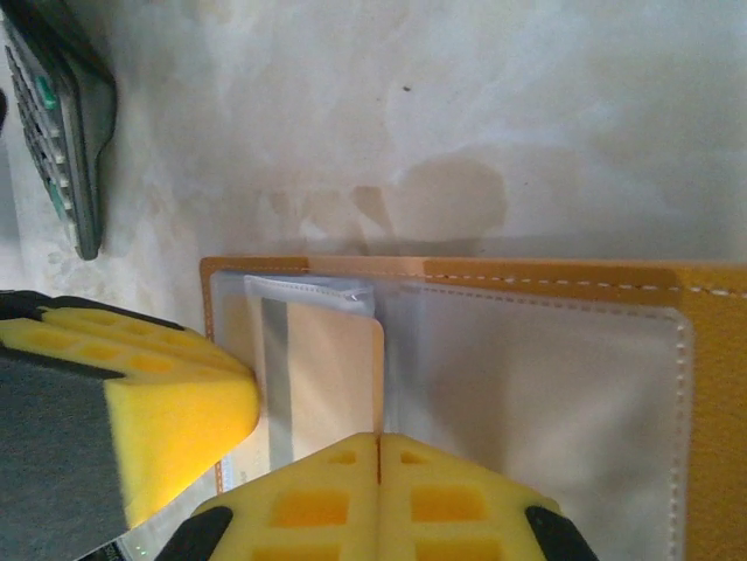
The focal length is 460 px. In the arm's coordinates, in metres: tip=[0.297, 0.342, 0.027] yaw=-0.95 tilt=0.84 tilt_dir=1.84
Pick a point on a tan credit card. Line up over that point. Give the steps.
Tan credit card: at (328, 374)
Going straight down, the gripper lands at: (415, 438)
Error right in the image ≈ -0.020 m
Error up in the image ≈ 0.012 m
Image right, in the arm's axes = (cos(yaw), sin(yaw)) = (cos(-0.95), sin(-0.95)) = (0.582, -0.813)
Image up, in the arm's axes = (-sin(yaw), cos(yaw)) = (0.813, 0.582)
Move = error right × image right + error up × image up = -0.020 × (0.582, -0.813) + 0.012 × (0.813, 0.582) = (-0.002, 0.023) m
New position = tip + move = (0.297, 0.342) + (-0.002, 0.023) = (0.295, 0.365) m
Length of the move = √((-0.002)² + 0.023²) = 0.023 m
Lined up before the move (within 0.02 m)? 0.023 ≥ 0.02, so no
